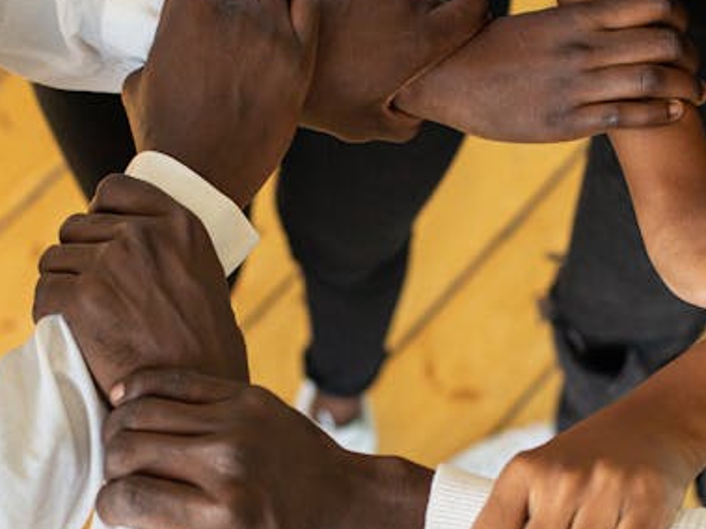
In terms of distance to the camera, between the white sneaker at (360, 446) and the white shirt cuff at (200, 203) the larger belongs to the white sneaker.
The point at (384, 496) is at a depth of 1.18 m.
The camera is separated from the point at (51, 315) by 1.18 m.
